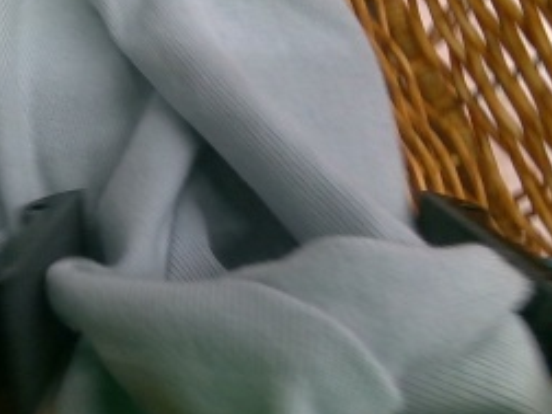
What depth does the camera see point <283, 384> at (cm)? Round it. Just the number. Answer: 6
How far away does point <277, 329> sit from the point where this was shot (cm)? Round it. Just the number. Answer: 7
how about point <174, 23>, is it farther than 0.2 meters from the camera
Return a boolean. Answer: false
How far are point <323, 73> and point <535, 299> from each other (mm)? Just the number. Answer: 79
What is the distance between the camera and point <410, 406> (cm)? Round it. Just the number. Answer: 7
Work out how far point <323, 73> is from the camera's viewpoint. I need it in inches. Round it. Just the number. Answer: 5
